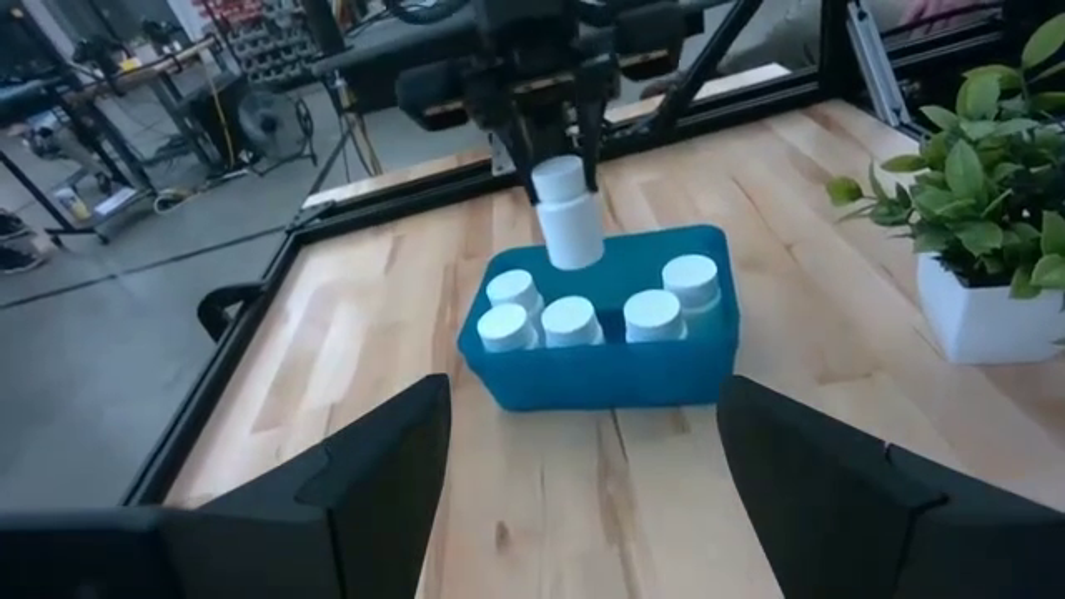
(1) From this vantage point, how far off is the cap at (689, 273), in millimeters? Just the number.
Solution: 355
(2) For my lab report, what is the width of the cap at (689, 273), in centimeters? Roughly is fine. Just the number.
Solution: 3
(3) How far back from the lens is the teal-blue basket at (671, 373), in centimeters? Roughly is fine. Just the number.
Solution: 34
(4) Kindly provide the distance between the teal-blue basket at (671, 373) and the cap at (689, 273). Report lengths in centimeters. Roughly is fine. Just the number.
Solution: 7
